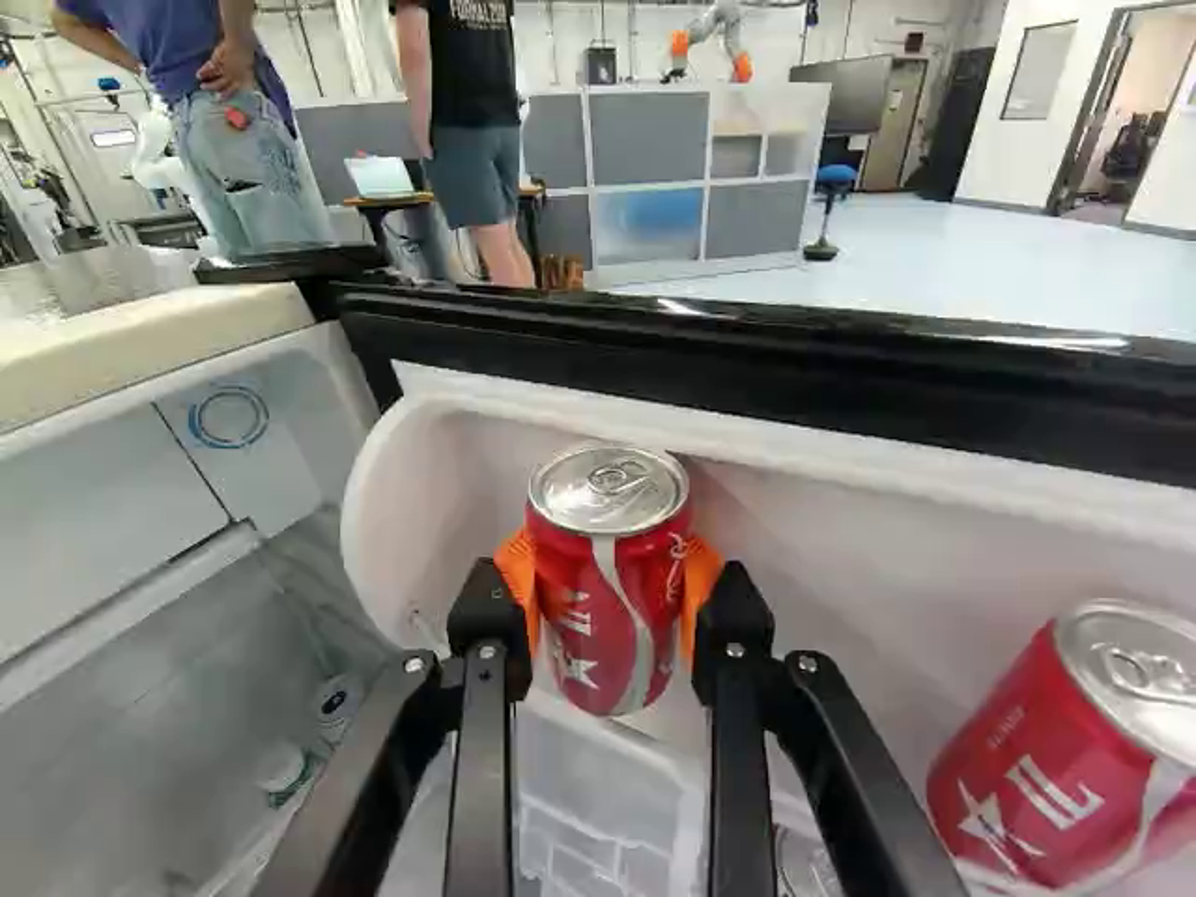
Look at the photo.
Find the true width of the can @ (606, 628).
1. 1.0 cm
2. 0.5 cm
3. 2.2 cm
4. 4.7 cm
4
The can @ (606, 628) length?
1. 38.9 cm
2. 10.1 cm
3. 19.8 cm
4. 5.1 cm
2
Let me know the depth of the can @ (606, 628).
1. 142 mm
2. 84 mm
1
